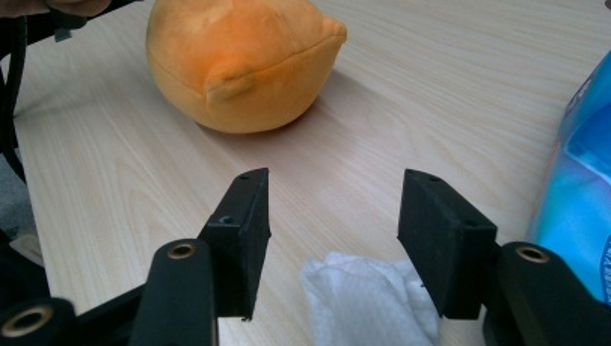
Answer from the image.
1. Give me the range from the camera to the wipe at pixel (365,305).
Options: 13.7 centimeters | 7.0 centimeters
13.7 centimeters
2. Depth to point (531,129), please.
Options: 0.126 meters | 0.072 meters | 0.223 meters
0.223 meters
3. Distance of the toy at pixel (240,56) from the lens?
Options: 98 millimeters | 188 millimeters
188 millimeters
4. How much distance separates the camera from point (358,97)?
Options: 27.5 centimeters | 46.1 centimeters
27.5 centimeters
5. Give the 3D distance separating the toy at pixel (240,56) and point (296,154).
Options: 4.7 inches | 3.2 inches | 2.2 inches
3.2 inches
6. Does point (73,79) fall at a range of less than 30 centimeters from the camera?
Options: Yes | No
No
